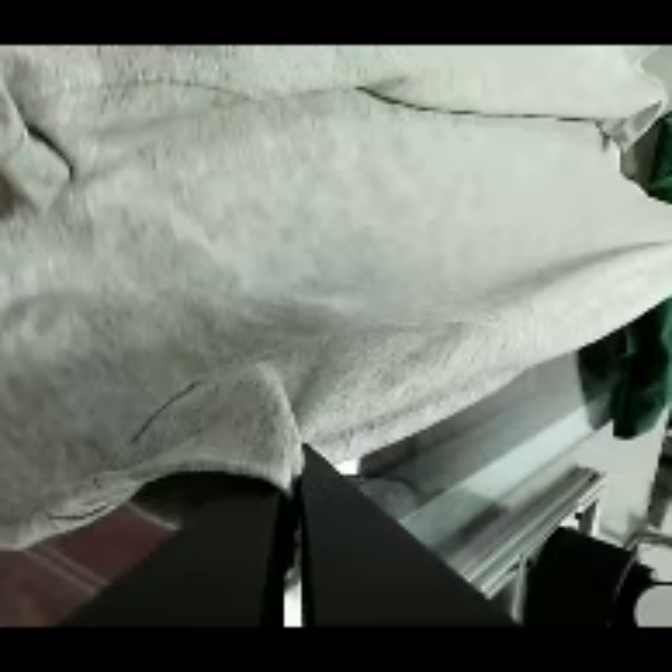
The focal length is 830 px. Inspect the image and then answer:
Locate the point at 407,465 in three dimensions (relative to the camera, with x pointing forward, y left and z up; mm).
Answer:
(563, -48, -88)

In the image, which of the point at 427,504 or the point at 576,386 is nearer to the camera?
the point at 427,504

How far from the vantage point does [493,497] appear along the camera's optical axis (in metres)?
0.678

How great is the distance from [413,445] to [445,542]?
96 millimetres

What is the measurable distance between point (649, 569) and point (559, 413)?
156 mm

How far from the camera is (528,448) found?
2.370 feet

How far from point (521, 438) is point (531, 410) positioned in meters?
0.031

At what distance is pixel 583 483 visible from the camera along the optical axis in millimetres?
883

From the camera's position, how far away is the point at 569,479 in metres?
0.860

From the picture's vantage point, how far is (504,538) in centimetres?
71.1

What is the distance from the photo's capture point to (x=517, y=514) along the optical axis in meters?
0.739

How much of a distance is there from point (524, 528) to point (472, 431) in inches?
6.21

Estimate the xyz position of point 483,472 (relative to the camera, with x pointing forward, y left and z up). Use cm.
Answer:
(64.8, -11.3, -10.6)

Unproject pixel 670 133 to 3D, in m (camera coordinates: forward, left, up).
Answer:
(0.811, -0.316, 0.192)

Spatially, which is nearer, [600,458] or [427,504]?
[427,504]

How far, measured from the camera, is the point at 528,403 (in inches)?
28.40

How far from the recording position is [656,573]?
754 mm

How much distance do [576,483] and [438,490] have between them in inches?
13.18

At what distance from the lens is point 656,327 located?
2.804 ft

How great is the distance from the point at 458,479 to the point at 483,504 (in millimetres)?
58
